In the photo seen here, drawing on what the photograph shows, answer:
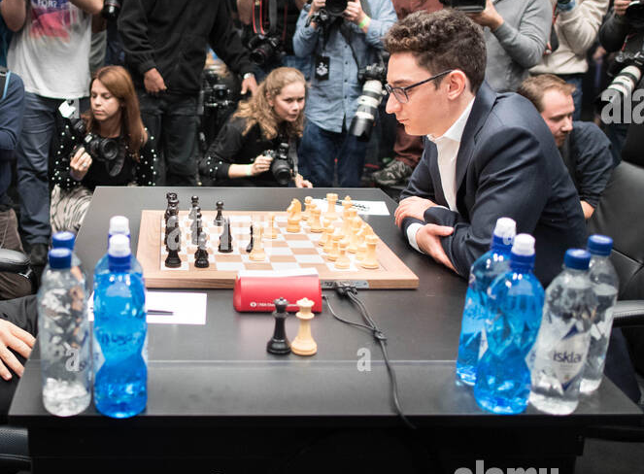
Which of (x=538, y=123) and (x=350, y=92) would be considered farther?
(x=350, y=92)

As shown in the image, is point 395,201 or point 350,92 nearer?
point 395,201

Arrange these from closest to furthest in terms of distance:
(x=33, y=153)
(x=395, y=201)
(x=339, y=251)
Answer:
1. (x=339, y=251)
2. (x=395, y=201)
3. (x=33, y=153)

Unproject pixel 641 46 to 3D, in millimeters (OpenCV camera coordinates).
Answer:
(1468, -880, 3991)

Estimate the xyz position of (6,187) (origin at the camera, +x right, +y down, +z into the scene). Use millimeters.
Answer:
(-1315, -208, 3213)

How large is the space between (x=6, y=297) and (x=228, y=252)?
1385 mm

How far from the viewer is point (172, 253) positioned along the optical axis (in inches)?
76.2

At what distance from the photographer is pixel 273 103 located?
12.3ft

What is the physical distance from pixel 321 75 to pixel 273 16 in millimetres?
488

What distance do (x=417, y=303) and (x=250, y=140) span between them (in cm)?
211

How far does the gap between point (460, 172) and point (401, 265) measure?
351mm

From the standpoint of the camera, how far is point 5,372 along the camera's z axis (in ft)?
5.31

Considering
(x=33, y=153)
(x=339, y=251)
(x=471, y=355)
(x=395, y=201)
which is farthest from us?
(x=33, y=153)

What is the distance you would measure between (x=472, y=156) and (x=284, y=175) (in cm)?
145

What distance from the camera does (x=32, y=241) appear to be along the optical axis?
3881 mm

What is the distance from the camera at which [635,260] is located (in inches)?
89.9

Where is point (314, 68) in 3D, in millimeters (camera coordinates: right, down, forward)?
(-47, -845, 4099)

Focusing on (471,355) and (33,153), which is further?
(33,153)

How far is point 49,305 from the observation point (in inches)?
52.7

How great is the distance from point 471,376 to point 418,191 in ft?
3.99

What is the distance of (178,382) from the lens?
54.5 inches

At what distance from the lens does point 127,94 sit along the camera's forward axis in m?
3.51

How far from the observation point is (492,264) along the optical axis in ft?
5.21
